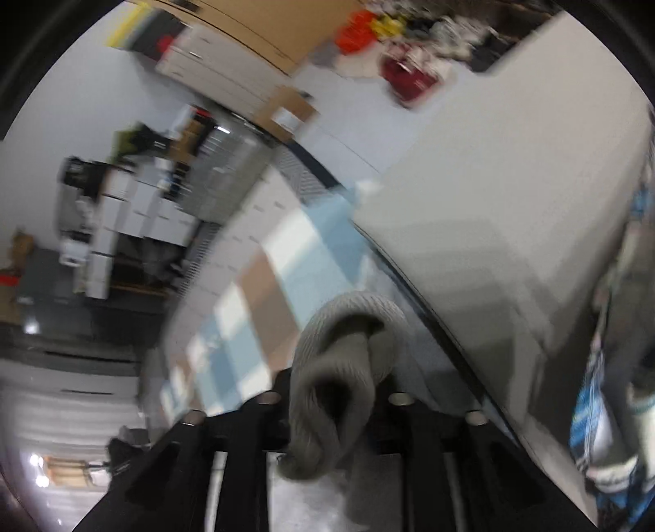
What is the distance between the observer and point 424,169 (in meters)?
0.118

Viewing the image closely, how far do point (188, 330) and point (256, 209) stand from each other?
0.852m

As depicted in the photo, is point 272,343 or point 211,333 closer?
point 272,343

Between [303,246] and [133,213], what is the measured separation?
134.1 centimetres

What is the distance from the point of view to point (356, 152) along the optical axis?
750 mm

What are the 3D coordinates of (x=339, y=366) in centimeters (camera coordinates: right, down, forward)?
(0.1, 2.5, 7.2)

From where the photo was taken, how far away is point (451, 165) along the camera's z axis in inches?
4.28

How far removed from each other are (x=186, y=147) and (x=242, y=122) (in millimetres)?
273

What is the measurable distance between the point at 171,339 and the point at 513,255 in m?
1.932

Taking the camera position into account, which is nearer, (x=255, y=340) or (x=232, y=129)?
(x=255, y=340)

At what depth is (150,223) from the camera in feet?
3.615

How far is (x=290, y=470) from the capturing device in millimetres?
74

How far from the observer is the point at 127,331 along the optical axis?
57.80 inches

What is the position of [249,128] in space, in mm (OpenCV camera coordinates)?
(-377, -674, 919)

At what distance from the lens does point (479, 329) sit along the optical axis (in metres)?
0.092

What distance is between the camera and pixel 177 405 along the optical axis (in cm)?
37.4

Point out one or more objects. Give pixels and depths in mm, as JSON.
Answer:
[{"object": "pale raised slab", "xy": [491, 204], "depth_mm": 94}]
